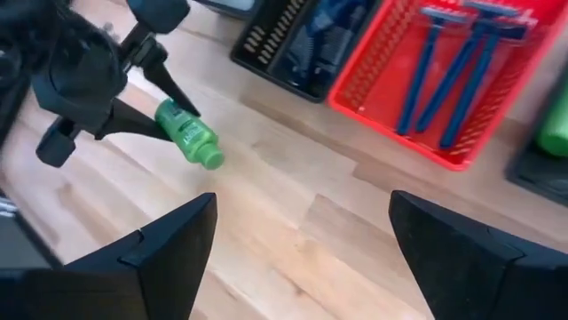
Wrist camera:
forward distance from the jaw tips along the gripper's axis to the green bottle near (196, 139):
17.7 centimetres
sideways move to the green bottle near (196, 139):
left: 9.5 centimetres
